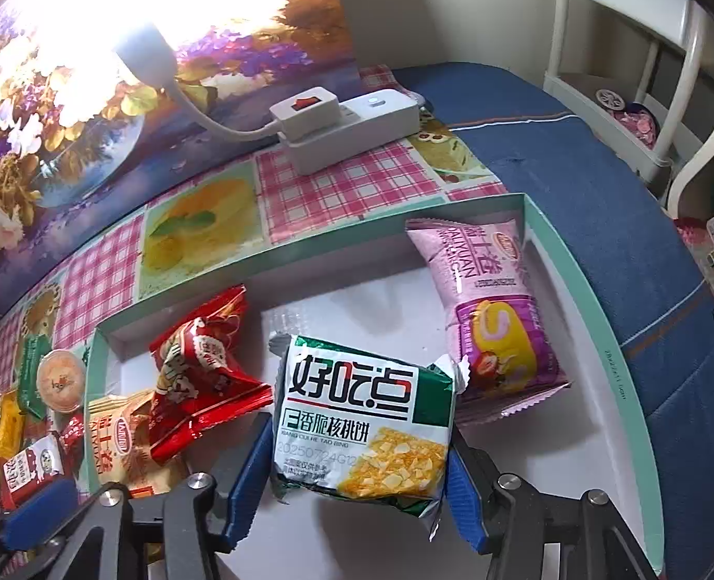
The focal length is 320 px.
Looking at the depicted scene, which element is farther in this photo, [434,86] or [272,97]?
[434,86]

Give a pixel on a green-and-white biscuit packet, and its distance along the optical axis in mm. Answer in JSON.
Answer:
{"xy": [365, 421], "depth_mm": 94}

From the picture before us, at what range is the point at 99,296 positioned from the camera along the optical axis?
0.219m

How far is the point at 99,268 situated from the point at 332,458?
298 mm

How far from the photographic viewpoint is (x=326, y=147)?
232 mm

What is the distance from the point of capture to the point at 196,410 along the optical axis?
12.3 cm

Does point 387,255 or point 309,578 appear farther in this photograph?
point 387,255

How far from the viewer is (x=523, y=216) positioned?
17.3 centimetres

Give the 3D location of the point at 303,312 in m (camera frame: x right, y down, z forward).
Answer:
(-0.030, 0.012, 0.179)

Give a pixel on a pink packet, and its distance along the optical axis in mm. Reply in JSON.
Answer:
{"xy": [489, 321], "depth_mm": 123}

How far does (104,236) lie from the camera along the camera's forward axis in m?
0.263

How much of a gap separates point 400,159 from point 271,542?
10.62 inches

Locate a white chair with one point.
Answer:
(680, 98)

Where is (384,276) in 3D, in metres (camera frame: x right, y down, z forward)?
(0.016, -0.008, 0.184)

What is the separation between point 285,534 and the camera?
0.117 meters

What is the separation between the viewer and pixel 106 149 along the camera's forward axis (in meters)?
0.219

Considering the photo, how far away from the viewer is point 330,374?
10.2cm

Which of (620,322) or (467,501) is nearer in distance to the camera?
(467,501)

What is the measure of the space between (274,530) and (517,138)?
344 mm

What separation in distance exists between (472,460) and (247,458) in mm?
68
